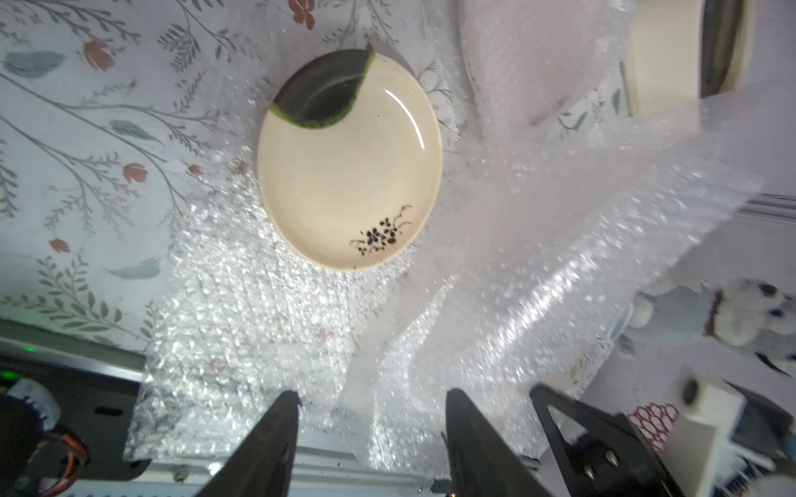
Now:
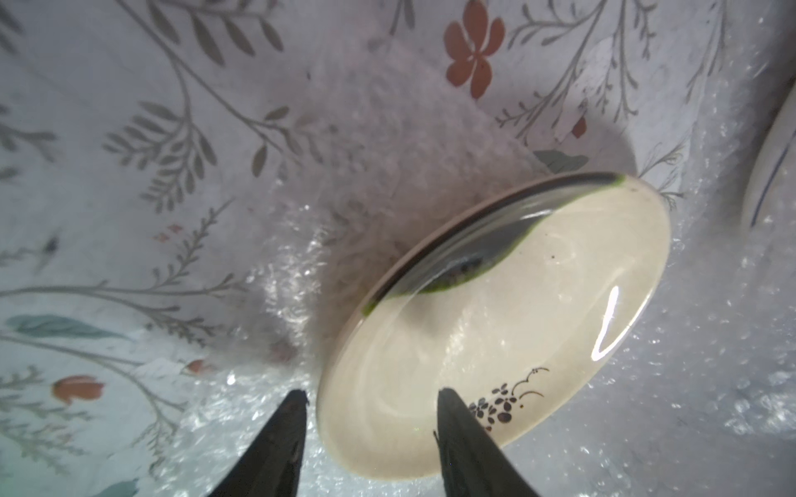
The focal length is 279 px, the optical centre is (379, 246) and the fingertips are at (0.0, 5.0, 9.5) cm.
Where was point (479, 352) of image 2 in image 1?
[357, 183]
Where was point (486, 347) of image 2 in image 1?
[361, 180]
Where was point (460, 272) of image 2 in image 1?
[325, 117]
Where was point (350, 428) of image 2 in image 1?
[286, 222]
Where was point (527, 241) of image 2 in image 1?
[358, 103]
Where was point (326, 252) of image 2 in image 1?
[253, 104]
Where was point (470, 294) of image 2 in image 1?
[337, 137]
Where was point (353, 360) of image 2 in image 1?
[270, 159]
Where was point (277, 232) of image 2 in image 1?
[228, 89]
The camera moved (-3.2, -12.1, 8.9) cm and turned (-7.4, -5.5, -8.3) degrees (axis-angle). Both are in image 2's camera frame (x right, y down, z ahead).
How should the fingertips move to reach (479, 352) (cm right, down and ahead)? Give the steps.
In image 1: (357, 183)
Lens distortion: small
Without the rotation = (357, 183) rotated by (7.4, 5.5, 8.3) degrees = (396, 143)
Shift in y = 143 − 352 = -209 px
Pixels from centre = 143 − 246 = -103 px
Depth = (focal length × move down − pixels from centre × move ahead) ÷ shift = (279 × (-12.1) − (-103) × 8.9) ÷ (-209) = (-3375.9 − (-916.7)) ÷ (-209) = -2459.2 ÷ (-209) = 11.8 cm
Right of the camera ≈ 4.3 cm
Down from the camera ≈ 4.2 cm
Offset = (right, down, depth) − fingertips = (4.3, 4.2, 11.8) − (0.0, 5.0, 9.5) = (4.3, -0.8, 2.3) cm
Between the fingers? no
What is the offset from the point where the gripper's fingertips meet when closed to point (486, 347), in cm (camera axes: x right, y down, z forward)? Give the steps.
In image 1: (361, 180)
Lens distortion: small
Without the rotation = (361, 180) rotated by (7.4, 5.5, 8.3) degrees = (400, 141)
Shift in y = 141 − 347 = -206 px
Pixels from centre = 141 − 246 = -105 px
Depth = (focal length × move down − pixels from centre × move ahead) ÷ shift = (279 × (-12.1) − (-105) × 8.9) ÷ (-206) = (-3375.9 − (-934.5)) ÷ (-206) = -2441.4 ÷ (-206) = 11.9 cm
Right of the camera ≈ 4.6 cm
Down from the camera ≈ 4.1 cm
Offset = (right, down, depth) − fingertips = (4.6, 4.1, 11.9) − (0.0, 5.0, 9.5) = (4.6, -0.9, 2.4) cm
Between the fingers? no
